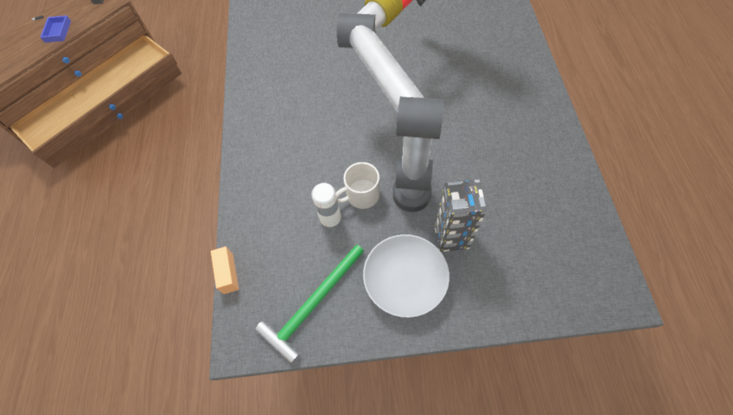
Query: how far is the spot at (x=412, y=296) from the box at (x=459, y=214) in real life
Options: 9.5 inches | 19.5 inches | 4.6 inches
Result: 9.5 inches
Query: What is the depth value of the box at (x=459, y=214)?
Options: 4.2 inches | 33.1 inches | 8.4 inches | 16.7 inches
Result: 33.1 inches
Query: I'd like to know which is nearer the camera: the can at (x=326, y=204) or the mug at (x=360, y=182).
Options: the mug | the can
Result: the can
Query: nearer the camera? the spot at (x=375, y=366) or the spot at (x=239, y=305)
Options: the spot at (x=375, y=366) | the spot at (x=239, y=305)
Result: the spot at (x=239, y=305)
Query: What's the camera's distance to the hammer at (x=306, y=309)?
Options: 7.6 inches | 13.0 inches | 37.3 inches | 22.0 inches
Result: 37.3 inches
